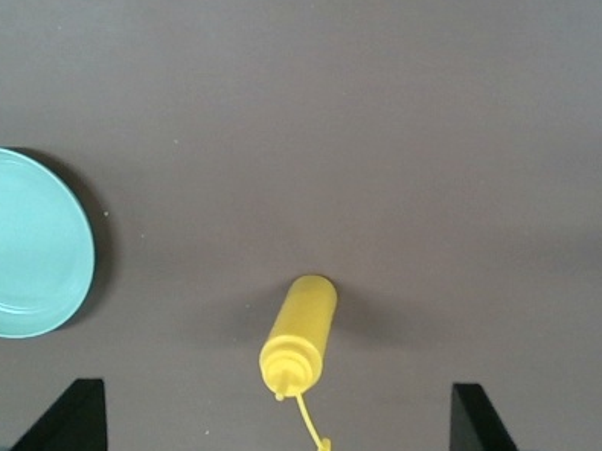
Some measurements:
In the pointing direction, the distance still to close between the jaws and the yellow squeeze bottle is 10.3 in.
